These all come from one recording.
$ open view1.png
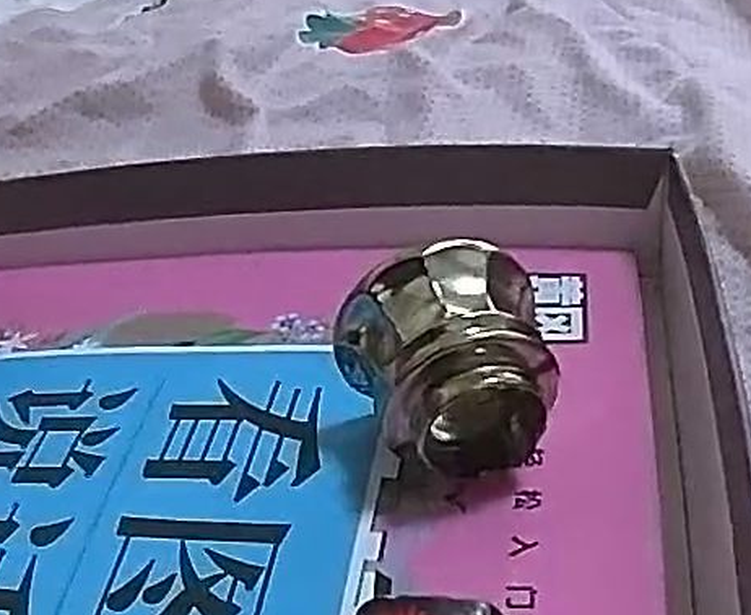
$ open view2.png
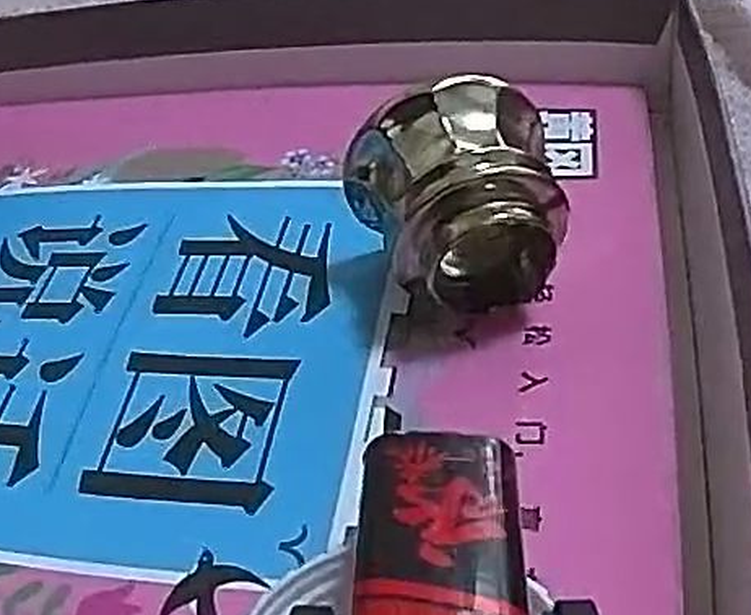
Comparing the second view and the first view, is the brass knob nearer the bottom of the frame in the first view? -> Yes
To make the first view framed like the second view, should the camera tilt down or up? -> Down
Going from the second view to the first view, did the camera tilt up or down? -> Up
